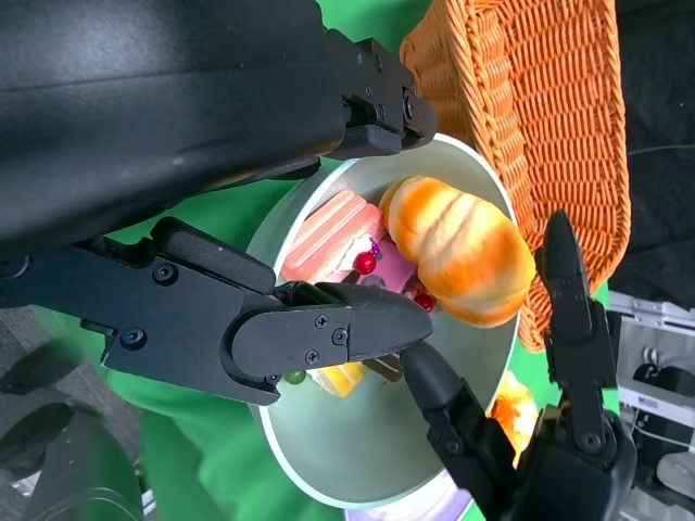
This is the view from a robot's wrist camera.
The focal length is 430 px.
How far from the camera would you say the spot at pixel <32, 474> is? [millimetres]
I'd estimate 476 millimetres.
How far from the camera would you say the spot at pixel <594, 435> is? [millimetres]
I'd estimate 167 millimetres.
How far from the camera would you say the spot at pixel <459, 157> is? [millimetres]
I'd estimate 233 millimetres.
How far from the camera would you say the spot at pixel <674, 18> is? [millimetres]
I'd estimate 691 millimetres.
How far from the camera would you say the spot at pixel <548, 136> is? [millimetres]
I'd estimate 399 millimetres.
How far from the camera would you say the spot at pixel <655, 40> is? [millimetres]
I'd estimate 722 millimetres.
